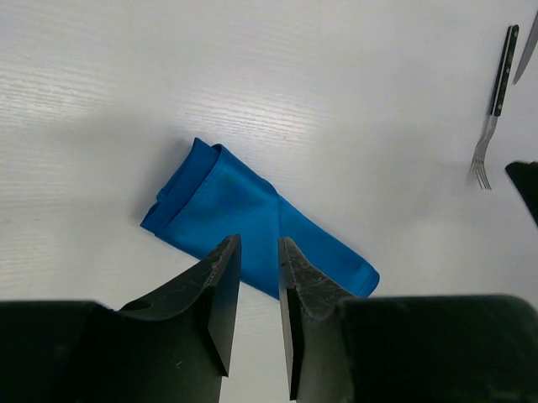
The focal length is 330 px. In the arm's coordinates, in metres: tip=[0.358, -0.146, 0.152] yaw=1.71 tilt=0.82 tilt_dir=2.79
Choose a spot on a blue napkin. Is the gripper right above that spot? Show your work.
Blue napkin: pixel (213, 199)
Where the gripper would land: (194, 202)
Gap right in the image: about 0.016 m
Gap up in the image: about 0.001 m
Image right, in the arm's axes = (cos(yaw), sin(yaw)) = (cos(1.71), sin(1.71)) = (-0.139, 0.990)
Image up, in the arm's axes = (-sin(yaw), cos(yaw)) = (-0.990, -0.139)
Move = gap right * image right + gap up * image up = 0.016 * (-0.139, 0.990) + 0.001 * (-0.990, -0.139) = (-0.003, 0.016) m
New position = tip + move = (0.358, -0.146) + (-0.003, 0.016) = (0.355, -0.130) m
Distance to move = sqrt((-0.003)^2 + 0.016^2) = 0.016 m
Lined up (within 0.02 m)? 0.016 < 0.02, so yes
